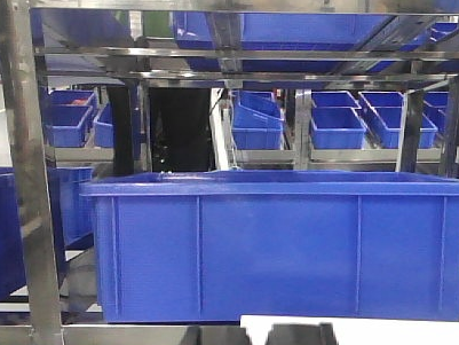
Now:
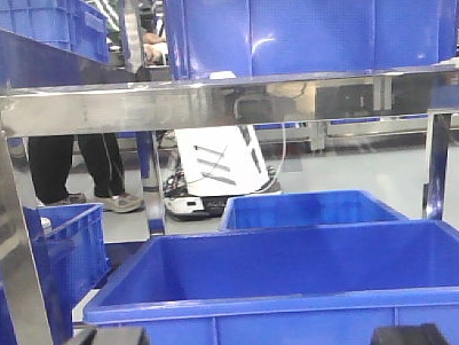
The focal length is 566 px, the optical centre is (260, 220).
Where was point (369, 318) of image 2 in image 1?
[336, 208]
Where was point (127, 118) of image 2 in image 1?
[134, 1]
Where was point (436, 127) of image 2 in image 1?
[409, 115]
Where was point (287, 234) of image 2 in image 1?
[266, 177]
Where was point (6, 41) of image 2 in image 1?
out of view
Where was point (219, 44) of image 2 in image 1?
out of view
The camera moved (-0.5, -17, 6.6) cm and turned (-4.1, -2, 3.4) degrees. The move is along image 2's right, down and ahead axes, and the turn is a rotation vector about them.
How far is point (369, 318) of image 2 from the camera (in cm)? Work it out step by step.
Match in image 1: (336, 208)
Lens distortion: small
Corrected for the turn = (336, 208) rotated by (4.1, 2, -3.4) degrees = (355, 162)
Parallax in y = 162 − 318 = -156 px
Pixels from centre = 162 − 220 = -58 px
Depth = (focal length × move down − pixels from centre × move ahead) / parallax = (566 × (-17) − (-58) × 6.6) / (-156) = (-9622 − (-382.8)) / (-156) = -9239.2 / (-156) = 59.2 cm
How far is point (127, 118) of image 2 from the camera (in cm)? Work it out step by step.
Match in image 1: (134, 1)
Lens distortion: small
Corrected for the turn = (134, 1) rotated by (4.1, 2, -3.4) degrees = (137, -37)
Parallax in y = -37 − 118 = -155 px
Pixels from centre = -37 − 220 = -257 px
Depth = (focal length × move down − pixels from centre × move ahead) / parallax = (566 × (-17) − (-257) × 6.6) / (-155) = (-9622 − (-1696.2)) / (-155) = -7925.8 / (-155) = 51.1 cm
